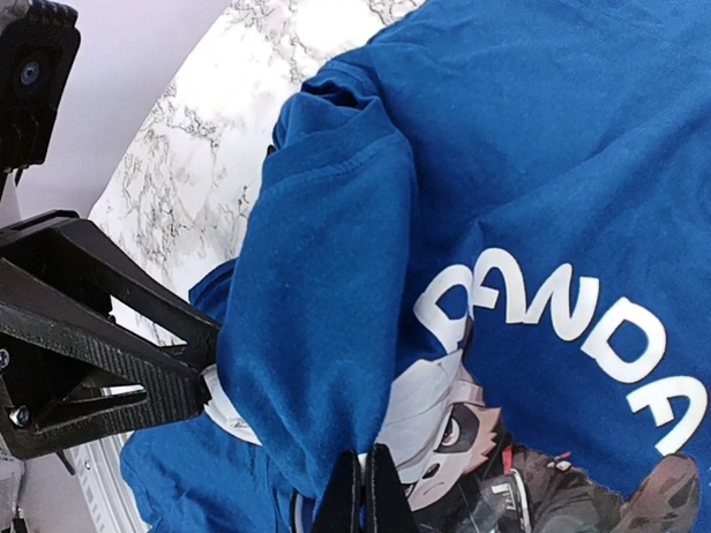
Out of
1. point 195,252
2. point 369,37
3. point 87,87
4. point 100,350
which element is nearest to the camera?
point 100,350

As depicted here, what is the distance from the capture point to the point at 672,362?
4.22 inches

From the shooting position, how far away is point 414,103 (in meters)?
0.19

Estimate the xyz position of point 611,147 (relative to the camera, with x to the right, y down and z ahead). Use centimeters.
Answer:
(9.5, -4.4, 12.3)

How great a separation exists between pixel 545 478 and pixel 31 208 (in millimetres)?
610

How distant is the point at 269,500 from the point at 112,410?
0.11 metres

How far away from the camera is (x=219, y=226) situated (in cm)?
25.8

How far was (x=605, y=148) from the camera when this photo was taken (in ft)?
0.41

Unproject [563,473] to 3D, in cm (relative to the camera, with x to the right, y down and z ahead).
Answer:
(7.6, 7.5, 11.7)

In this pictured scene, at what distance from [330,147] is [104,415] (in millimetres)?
111

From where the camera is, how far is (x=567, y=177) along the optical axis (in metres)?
0.13

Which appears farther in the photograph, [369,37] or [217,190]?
[217,190]

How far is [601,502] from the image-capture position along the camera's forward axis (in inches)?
4.17

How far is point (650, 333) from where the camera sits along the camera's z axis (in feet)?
0.37

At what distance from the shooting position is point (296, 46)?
268mm

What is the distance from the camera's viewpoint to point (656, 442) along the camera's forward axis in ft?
0.34

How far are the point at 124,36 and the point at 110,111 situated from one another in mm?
96

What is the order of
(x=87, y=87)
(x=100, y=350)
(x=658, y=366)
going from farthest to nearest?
(x=87, y=87), (x=658, y=366), (x=100, y=350)

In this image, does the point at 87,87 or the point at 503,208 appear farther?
the point at 87,87

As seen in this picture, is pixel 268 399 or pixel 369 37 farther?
pixel 369 37

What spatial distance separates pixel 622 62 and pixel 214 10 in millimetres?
446

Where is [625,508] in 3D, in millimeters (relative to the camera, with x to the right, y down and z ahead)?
(96, 86, 101)

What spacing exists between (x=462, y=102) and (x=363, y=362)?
0.14m
